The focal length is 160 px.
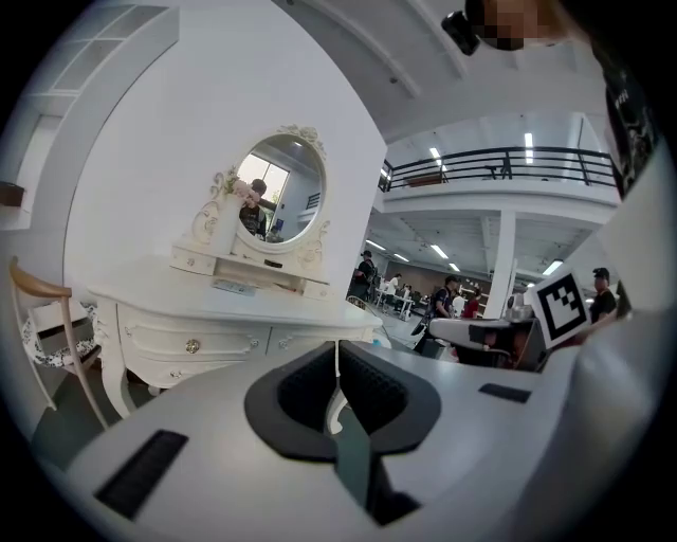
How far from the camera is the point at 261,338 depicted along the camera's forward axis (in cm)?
40.2

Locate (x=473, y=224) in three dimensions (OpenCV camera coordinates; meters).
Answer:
(2.818, -0.876, 2.645)

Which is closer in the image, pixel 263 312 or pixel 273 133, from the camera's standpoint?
pixel 263 312

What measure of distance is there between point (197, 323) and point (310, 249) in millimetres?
647

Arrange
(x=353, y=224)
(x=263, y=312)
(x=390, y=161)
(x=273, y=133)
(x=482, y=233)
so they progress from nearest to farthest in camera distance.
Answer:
1. (x=263, y=312)
2. (x=273, y=133)
3. (x=353, y=224)
4. (x=482, y=233)
5. (x=390, y=161)

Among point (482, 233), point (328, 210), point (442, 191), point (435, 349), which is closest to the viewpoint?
point (328, 210)

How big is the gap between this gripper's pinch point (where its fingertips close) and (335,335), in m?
0.46

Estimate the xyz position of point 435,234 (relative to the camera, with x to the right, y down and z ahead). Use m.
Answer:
(2.657, -0.888, 3.864)

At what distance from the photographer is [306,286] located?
70.2 centimetres

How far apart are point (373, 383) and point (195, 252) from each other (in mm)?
658

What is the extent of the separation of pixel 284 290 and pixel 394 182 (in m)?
3.75

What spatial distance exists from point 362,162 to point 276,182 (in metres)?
0.63

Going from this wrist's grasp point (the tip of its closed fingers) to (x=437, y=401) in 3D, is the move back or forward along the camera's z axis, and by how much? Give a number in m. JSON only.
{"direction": "back", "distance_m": 0.066}

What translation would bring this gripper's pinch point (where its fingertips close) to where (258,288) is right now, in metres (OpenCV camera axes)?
(-0.314, 0.030, 0.477)

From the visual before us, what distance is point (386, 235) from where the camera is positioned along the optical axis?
4.61 metres

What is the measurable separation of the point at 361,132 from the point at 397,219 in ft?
9.82

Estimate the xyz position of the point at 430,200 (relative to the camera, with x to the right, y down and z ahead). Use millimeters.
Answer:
(1679, -1204, 2515)

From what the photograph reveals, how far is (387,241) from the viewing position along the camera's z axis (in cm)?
499.4

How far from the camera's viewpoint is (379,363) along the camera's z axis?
75 mm

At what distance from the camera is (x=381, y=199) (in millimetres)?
3259

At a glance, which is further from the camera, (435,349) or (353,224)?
(435,349)

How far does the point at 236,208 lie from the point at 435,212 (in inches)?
120.03

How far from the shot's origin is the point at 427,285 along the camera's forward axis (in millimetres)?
5033

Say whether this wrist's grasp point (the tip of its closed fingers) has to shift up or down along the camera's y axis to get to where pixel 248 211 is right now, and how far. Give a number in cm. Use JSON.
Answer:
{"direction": "up", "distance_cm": 31.7}

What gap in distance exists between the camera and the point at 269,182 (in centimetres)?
69.9

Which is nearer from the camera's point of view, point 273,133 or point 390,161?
point 273,133

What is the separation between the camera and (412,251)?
196.11 inches
